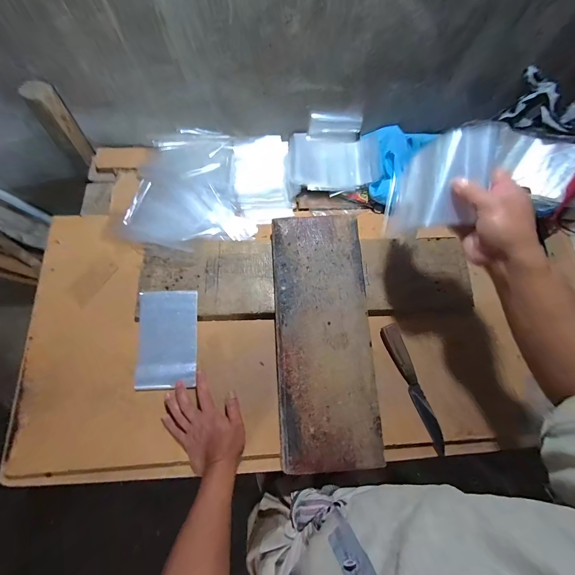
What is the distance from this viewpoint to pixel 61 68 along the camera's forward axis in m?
0.530

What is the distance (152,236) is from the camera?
612mm

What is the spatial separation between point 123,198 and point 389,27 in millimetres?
629

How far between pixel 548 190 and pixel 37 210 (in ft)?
4.705

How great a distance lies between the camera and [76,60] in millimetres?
516

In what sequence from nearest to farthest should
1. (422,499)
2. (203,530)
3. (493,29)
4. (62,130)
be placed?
1. (422,499)
2. (203,530)
3. (493,29)
4. (62,130)

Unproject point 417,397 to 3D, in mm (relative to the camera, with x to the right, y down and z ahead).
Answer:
(251, 211, 542)

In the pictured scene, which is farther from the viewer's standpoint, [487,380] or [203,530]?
[487,380]

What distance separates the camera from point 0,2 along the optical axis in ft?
1.399

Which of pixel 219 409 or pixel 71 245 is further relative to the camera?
pixel 71 245

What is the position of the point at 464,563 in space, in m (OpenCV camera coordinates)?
(0.138, 0.214, 0.219)

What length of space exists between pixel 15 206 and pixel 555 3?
4.560 ft

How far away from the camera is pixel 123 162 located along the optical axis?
2.279 ft

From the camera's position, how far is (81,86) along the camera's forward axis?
0.566 m

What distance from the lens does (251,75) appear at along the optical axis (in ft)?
1.793

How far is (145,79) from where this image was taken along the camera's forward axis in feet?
1.799

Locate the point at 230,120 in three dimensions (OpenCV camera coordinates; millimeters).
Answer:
(-131, -384, 646)

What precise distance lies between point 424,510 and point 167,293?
52.3 centimetres

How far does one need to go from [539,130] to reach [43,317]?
1.077m

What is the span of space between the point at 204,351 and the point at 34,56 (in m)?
0.619

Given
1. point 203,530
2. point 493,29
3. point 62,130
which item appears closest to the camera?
point 203,530

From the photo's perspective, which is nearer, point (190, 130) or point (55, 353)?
point (55, 353)

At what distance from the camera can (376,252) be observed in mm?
627
